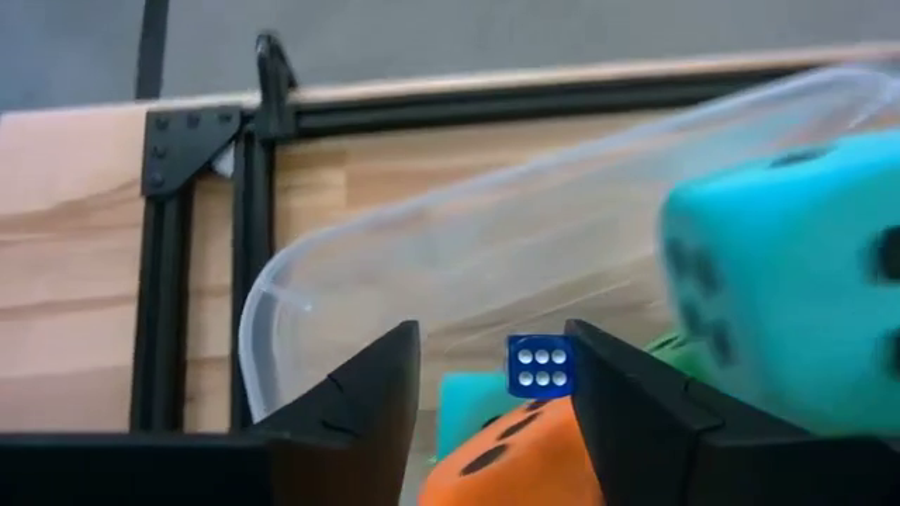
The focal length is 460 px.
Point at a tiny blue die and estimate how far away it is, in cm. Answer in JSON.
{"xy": [542, 367], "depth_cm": 10.1}
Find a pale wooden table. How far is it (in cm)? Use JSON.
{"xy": [71, 224], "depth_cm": 29.4}
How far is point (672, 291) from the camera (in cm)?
20.1
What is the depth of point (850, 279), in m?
0.121
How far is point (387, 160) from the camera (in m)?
0.314
